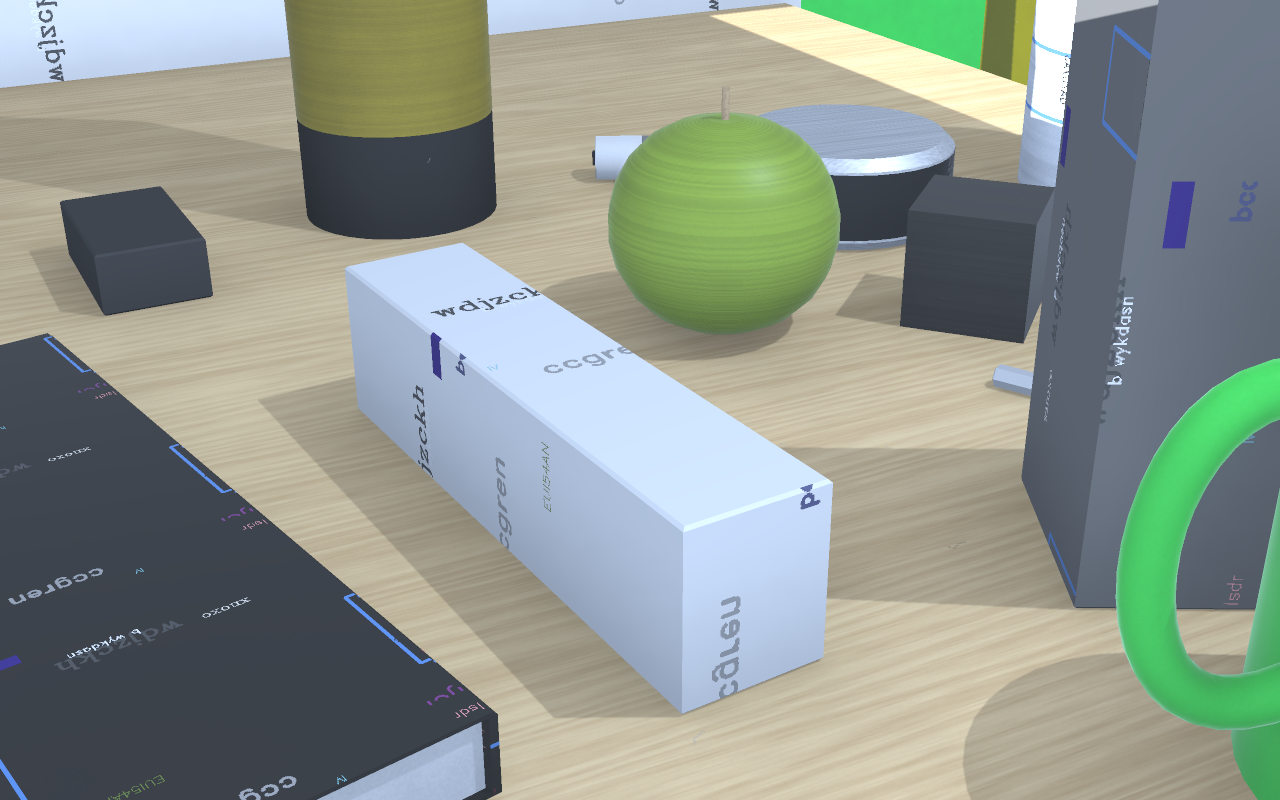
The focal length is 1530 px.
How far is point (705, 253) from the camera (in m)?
0.460
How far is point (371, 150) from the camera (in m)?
0.569
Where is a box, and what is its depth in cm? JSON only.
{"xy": [136, 250], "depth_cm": 51.3}
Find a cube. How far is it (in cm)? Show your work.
Location: (976, 257)
Edges: (965, 335), (984, 180)
Apparent size = sqrt((984 - 965)^2 + (335 - 180)^2) = 156 px
True size ≈ 5.4 cm
Distance = focal length * true size / apparent size = 1530 * 5.4 / 156 = 53.0 cm
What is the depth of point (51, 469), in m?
0.377
